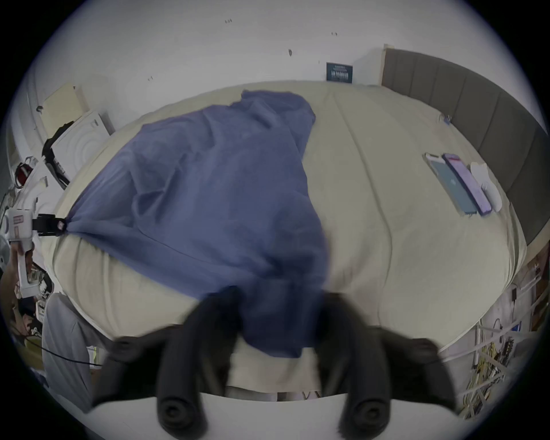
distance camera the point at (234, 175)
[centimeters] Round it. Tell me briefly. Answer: Seen from the camera, the point at (234, 175) lies at a depth of 24 cm.
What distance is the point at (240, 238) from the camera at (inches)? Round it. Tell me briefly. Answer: The point at (240, 238) has a depth from the camera of 7 in.
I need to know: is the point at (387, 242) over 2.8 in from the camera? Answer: Yes.
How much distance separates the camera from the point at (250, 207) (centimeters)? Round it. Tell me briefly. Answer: The point at (250, 207) appears at a camera distance of 21 cm.
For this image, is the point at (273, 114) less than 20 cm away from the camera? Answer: No.
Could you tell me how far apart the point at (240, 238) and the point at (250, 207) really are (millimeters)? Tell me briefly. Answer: Straight-line distance, the point at (240, 238) to the point at (250, 207): 44 mm.
